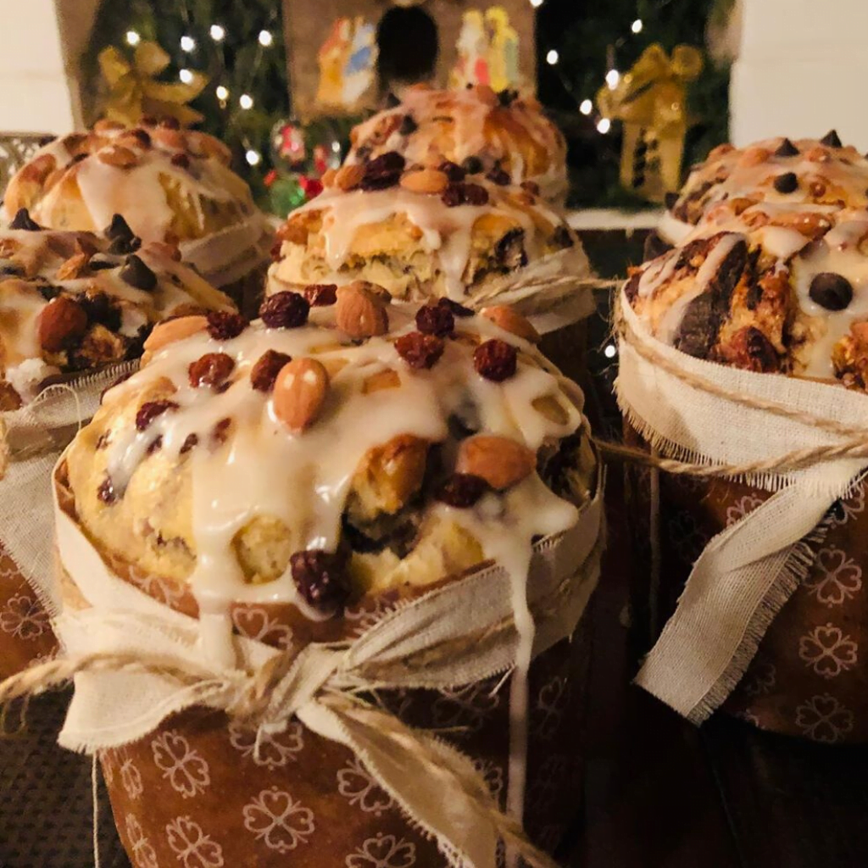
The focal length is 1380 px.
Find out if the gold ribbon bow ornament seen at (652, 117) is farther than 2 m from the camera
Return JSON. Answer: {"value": false}
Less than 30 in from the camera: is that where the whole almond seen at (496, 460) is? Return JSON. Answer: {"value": true}
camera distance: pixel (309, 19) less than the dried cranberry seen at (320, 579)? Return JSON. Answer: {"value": false}
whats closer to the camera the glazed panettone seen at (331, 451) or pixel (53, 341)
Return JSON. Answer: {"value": "glazed panettone seen at (331, 451)"}
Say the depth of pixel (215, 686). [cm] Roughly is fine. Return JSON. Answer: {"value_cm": 35}
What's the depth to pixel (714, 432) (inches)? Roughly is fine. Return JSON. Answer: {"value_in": 17}
